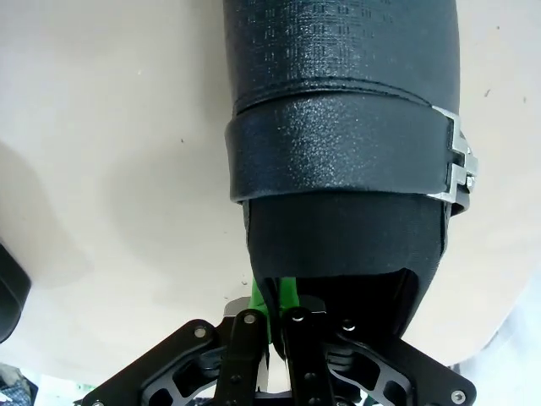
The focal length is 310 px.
<question>How far away from the viewer does pixel (x=253, y=332) sit? (Unit: millimeters)</question>
<answer>Around 98 mm</answer>
<question>How far away from the viewer does pixel (x=271, y=24) sit? (Unit: millimeters)</question>
<answer>Around 70 mm</answer>
<question>How far away from the viewer does pixel (x=181, y=291) sit? (Unit: millimeters)</question>
<answer>Around 239 mm</answer>
